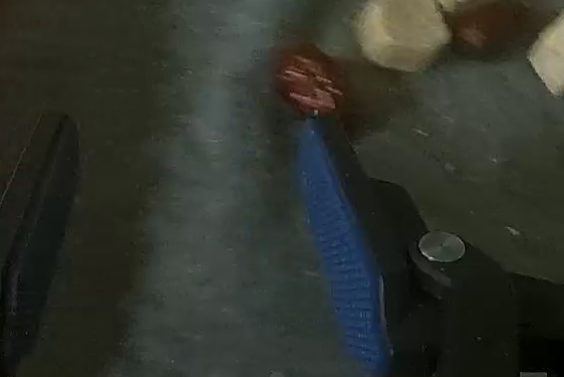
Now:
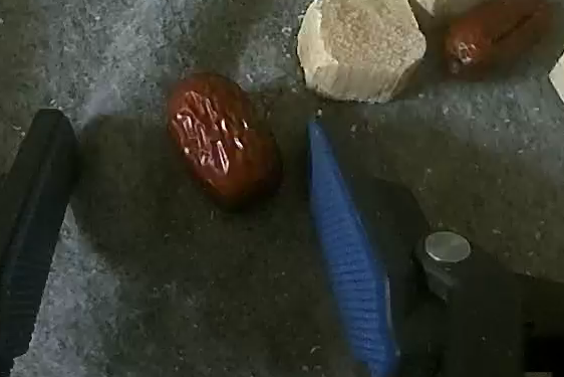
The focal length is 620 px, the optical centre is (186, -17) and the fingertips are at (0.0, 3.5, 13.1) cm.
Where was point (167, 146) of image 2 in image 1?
[278, 97]
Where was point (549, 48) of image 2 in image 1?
[528, 38]
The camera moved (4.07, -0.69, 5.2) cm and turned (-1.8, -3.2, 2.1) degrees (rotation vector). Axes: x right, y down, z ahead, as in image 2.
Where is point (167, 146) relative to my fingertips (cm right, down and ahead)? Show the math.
Same point in image 1: (278, 97)
Lens distortion: small
Corrected for the turn = (278, 97) rotated by (1.8, 3.2, -2.1) degrees = (317, 74)
Parallax in x = 317 − 167 = 150 px
Pixels from centre = 317 − 186 = 131 px
Depth = (focal length × move right − pixels from centre × move ahead) ÷ parallax = (620 × 4.07 − 131 × 5.2) ÷ 150 = (2523.4 − 681.2) ÷ 150 = 1842.2 ÷ 150 = 12.3 cm
Right of the camera = (x − centre x) × depth ÷ focal length = (167 − 186) × 12.3 ÷ 620 = -0.4 cm
Down from the camera = (y − centre y) × depth ÷ focal length = (146 − (-17)) × 12.3 ÷ 620 = 3.2 cm
From the fingertips = (right, down, depth) − fingertips = (-0.4, 3.2, 12.3) − (0.0, 3.5, 13.1) = (-0.4, -0.3, -0.8) cm
Between the fingers? yes
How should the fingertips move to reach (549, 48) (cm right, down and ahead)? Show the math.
Same point in image 1: (528, 38)
Lens distortion: large, but it mostly cancels out here
Corrected for the turn = (528, 38) rotated by (1.8, 3.2, -2.1) degrees = (575, 6)
Parallax in y = 6 − 48 = -42 px
Pixels from centre = 6 − (-17) = 23 px
Depth = (focal length × move down − pixels from centre × move ahead) ÷ parallax = (620 × (-0.69) − 23 × 5.2) ÷ (-42) = (-427.8 − 119.6) ÷ (-42) = -547.4 ÷ (-42) = 13.0 cm
Right of the camera ≈ 8.7 cm
Down from the camera ≈ 1.6 cm
From the fingertips = (right, down, depth) − fingertips = (8.7, 1.6, 13.0) − (0.0, 3.5, 13.1) = (8.7, -1.9, -0.1) cm
Between the fingers? no
